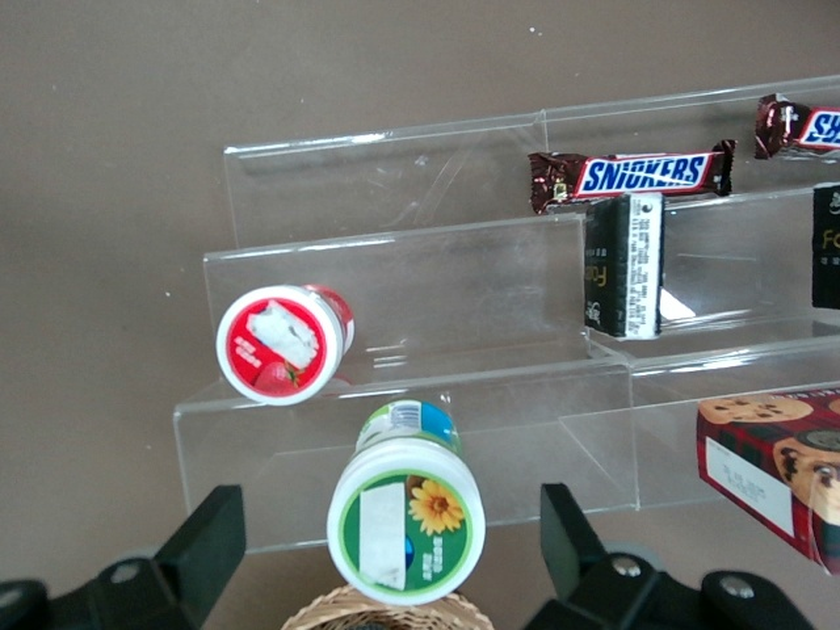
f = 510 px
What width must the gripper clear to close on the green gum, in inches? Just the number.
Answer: 2.1
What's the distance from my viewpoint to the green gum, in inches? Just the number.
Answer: 6.6
